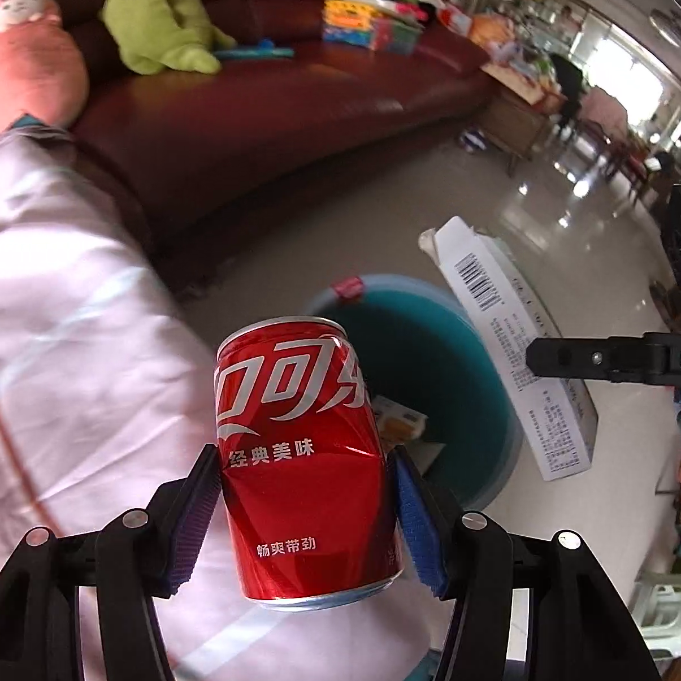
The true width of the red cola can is 5.3 centimeters.
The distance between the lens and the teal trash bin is 39.1 centimeters.
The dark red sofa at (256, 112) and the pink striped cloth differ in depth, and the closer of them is the pink striped cloth.
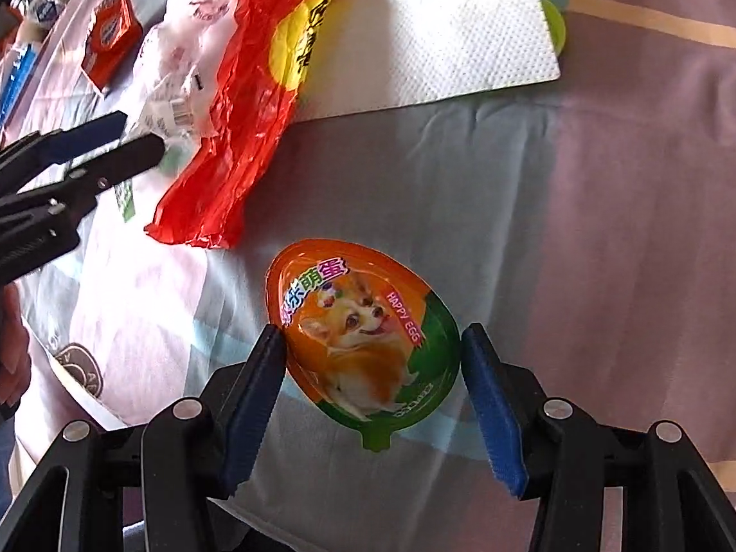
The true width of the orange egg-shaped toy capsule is 6.6 centimeters.
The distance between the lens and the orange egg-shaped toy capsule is 10.4 centimeters.
